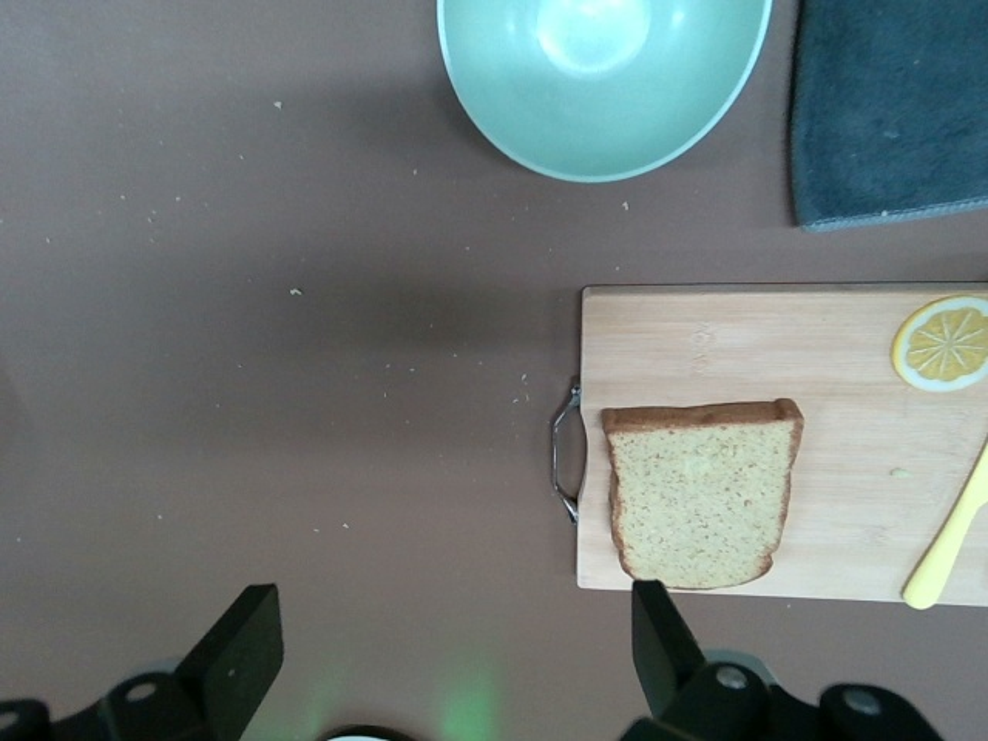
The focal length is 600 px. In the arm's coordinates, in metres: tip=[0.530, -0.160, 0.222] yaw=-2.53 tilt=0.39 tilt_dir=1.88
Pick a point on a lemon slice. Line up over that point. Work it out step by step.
Lemon slice: pixel (942, 343)
Spot straight below the gripper: (520, 298)
Gap right in the picture: about 0.235 m
Gap up in the picture: about -0.012 m
Picture right, in the arm's axes = (cos(yaw), sin(yaw)) = (cos(-2.53), sin(-2.53)) = (-0.819, -0.574)
Picture up, in the arm's axes = (-sin(yaw), cos(yaw)) = (0.574, -0.819)
Move = gap right * picture right + gap up * picture up = 0.235 * (-0.819, -0.574) + (-0.012) * (0.574, -0.819) = (-0.199, -0.125) m
Goal = tip + move = (0.530, -0.160) + (-0.199, -0.125) = (0.331, -0.285) m
Length of the move = sqrt((-0.199)^2 + (-0.125)^2) = 0.235 m
Lined up to begin with (within 0.02 m)? 0.235 >= 0.02, so no
